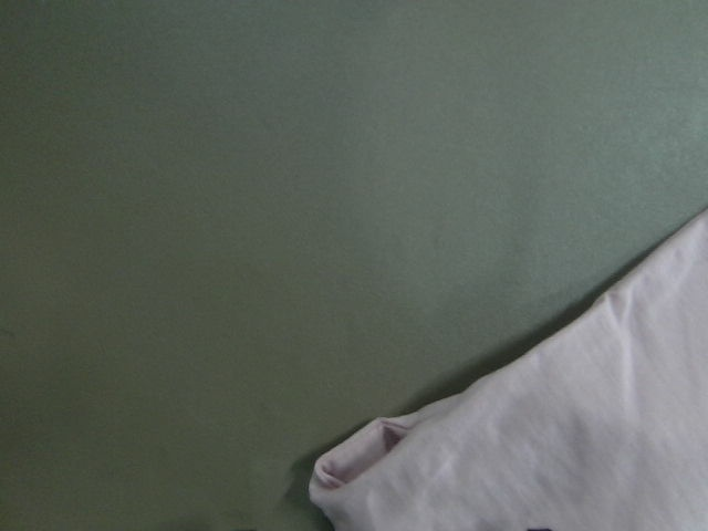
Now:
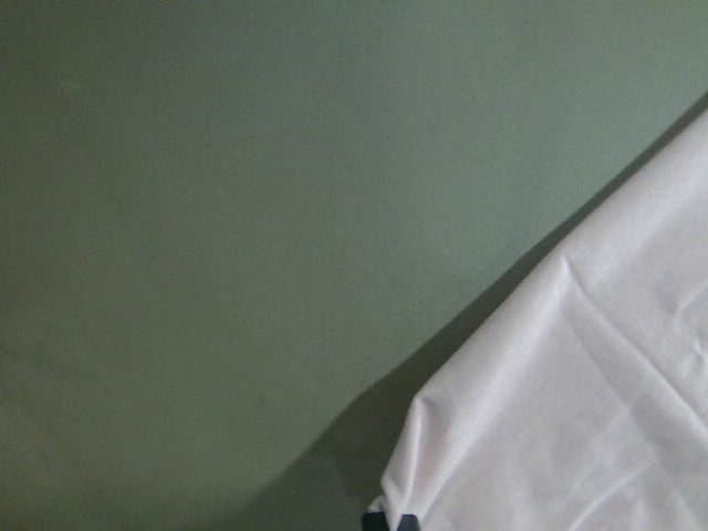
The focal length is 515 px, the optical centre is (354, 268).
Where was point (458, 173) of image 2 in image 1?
[312, 162]
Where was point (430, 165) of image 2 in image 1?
[280, 162]
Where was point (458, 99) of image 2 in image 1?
[292, 85]
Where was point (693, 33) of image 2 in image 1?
out of view
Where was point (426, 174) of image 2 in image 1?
[278, 173]
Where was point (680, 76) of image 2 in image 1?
out of view
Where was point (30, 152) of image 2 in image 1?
out of view
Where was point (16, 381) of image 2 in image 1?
out of view
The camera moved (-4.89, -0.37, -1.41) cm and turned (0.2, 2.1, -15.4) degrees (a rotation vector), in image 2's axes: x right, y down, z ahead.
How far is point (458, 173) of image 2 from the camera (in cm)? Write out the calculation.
In image 1: (312, 162)
Lens distortion: small
Without the rotation = (312, 162) rotated by (-0.2, -2.1, 15.4) degrees = (323, 154)
Parallax in x = 323 - 458 = -135 px
Pixels from centre = 323 - 354 = -31 px
Depth = (focal length × move right - pixels from centre × move ahead) / parallax = (515 × (-4.89) - (-31) × (-1.41)) / (-135) = (-2518.35 - 43.71) / (-135) = -2562.06 / (-135) = 19.0 cm
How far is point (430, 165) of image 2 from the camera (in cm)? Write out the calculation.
In image 1: (280, 162)
Lens distortion: small
Without the rotation = (280, 162) rotated by (-0.2, -2.1, 15.4) degrees = (292, 145)
Parallax in x = 292 - 430 = -138 px
Pixels from centre = 292 - 354 = -62 px
Depth = (focal length × move right - pixels from centre × move ahead) / parallax = (515 × (-4.89) - (-62) × (-1.41)) / (-138) = (-2518.35 - 87.42) / (-138) = -2605.77 / (-138) = 18.9 cm
